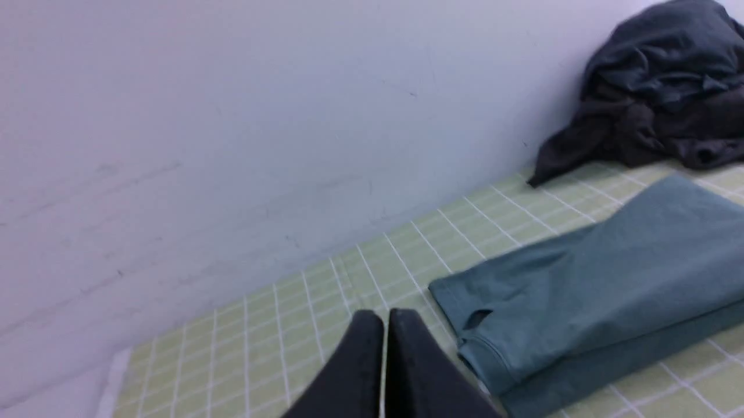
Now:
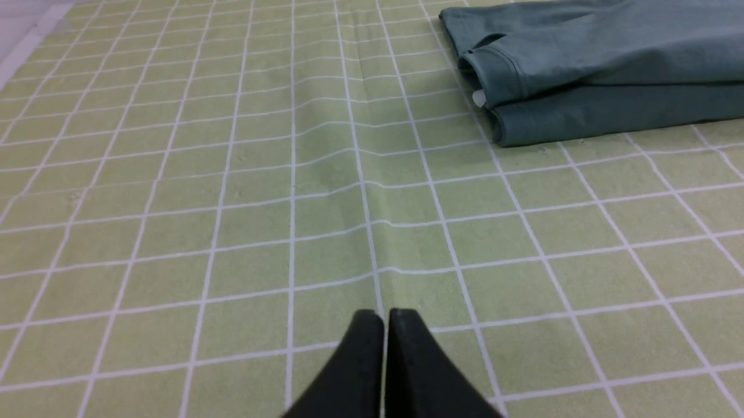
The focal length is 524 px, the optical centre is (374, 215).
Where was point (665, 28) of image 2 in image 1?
[607, 283]
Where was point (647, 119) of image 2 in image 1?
[622, 370]
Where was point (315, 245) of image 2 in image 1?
out of view
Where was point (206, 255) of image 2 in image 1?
out of view
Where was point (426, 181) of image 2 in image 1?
out of view
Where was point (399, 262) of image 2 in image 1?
out of view
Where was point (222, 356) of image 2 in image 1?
out of view
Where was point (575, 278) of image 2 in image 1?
out of view
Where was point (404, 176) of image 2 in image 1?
out of view
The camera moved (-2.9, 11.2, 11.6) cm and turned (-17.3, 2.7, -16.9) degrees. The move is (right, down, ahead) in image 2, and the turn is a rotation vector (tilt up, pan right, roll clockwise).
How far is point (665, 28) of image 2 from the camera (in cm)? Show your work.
In image 1: (607, 283)
Lens distortion: small
Corrected for the turn = (607, 283) rotated by (17.3, -2.7, 16.9) degrees = (570, 186)
Shift in y = 186 − 28 = 158 px
Pixels from centre = 186 − 215 = -29 px
Depth = (focal length × move down − pixels from centre × move ahead) ÷ shift = (524 × 11.2 − (-29) × 11.6) ÷ 158 = (5868.8 − (-336.4)) ÷ 158 = 6205.2 ÷ 158 = 39.3 cm
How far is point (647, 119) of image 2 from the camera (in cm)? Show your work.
In image 1: (622, 370)
Lens distortion: small
Corrected for the turn = (622, 370) rotated by (17.3, -2.7, 16.9) degrees = (550, 265)
Shift in y = 265 − 119 = 146 px
Pixels from centre = 265 − 215 = 50 px
Depth = (focal length × move down − pixels from centre × move ahead) ÷ shift = (524 × 11.2 − 50 × 11.6) ÷ 146 = (5868.8 − 580) ÷ 146 = 5288.8 ÷ 146 = 36.2 cm
